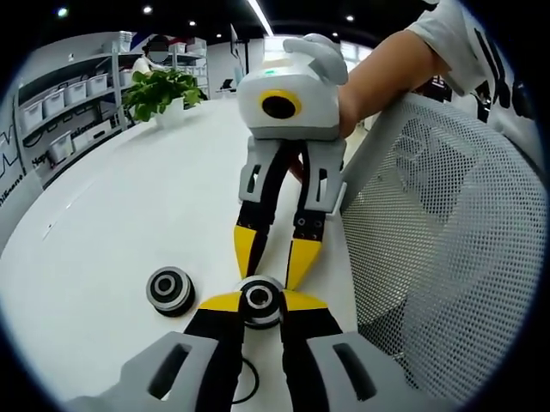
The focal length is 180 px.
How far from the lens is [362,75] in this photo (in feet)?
0.541

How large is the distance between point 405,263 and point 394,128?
170 millimetres

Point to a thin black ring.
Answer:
(253,378)

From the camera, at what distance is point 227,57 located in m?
3.172

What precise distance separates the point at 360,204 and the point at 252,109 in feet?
0.596

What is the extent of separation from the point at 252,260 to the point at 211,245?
5.6cm

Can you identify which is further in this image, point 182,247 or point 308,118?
point 182,247

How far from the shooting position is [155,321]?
0.109m

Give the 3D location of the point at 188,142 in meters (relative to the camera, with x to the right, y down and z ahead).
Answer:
(-0.224, -0.180, 0.431)

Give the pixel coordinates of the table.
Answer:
[103, 223]

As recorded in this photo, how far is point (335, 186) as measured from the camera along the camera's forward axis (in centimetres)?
12.9

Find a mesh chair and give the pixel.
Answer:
(448,258)

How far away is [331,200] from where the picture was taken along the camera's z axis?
129 mm

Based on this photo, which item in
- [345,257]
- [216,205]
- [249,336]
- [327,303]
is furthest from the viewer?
[216,205]

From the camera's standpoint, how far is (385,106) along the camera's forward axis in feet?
0.622

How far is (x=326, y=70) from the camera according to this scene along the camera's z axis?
0.317 ft

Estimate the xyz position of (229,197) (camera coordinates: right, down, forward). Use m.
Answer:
(-0.058, -0.016, 0.239)

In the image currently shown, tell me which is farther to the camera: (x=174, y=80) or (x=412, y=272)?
(x=174, y=80)

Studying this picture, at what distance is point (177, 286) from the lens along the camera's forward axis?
0.395 ft

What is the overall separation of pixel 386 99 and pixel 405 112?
0.031m
